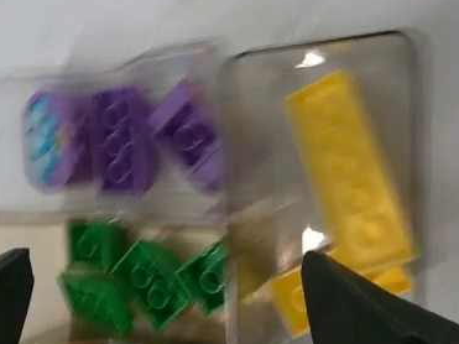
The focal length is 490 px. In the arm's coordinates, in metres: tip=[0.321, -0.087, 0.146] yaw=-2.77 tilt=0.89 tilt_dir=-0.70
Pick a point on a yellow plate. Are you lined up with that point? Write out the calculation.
Yellow plate: at (353, 173)
Going straight down, the gripper lands at: (300, 210)
Error right in the picture ≈ 0.032 m
Error up in the picture ≈ 0.022 m
Picture right, in the arm's axes = (cos(yaw), sin(yaw)) = (cos(-2.77), sin(-2.77)) = (-0.932, -0.363)
Picture up, in the arm's axes = (-sin(yaw), cos(yaw)) = (0.363, -0.932)
Move = error right · picture right + error up · picture up = 0.032 · (-0.932, -0.363) + 0.022 · (0.363, -0.932) = (-0.022, -0.032) m
New position = tip + move = (0.321, -0.087) + (-0.022, -0.032) = (0.299, -0.119) m
Distance to move = √((-0.022)² + (-0.032)²) = 0.039 m
Lined up (within 0.02 m)? 0.039 ≥ 0.02, so no
